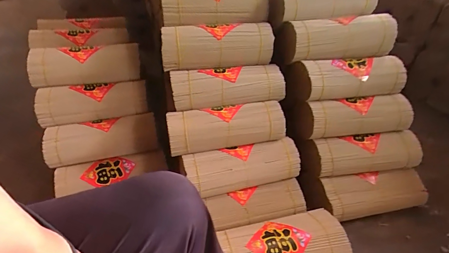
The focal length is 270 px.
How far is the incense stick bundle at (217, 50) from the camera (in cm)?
81.6
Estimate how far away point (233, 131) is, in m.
0.72
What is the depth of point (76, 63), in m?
0.81
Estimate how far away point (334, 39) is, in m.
0.81
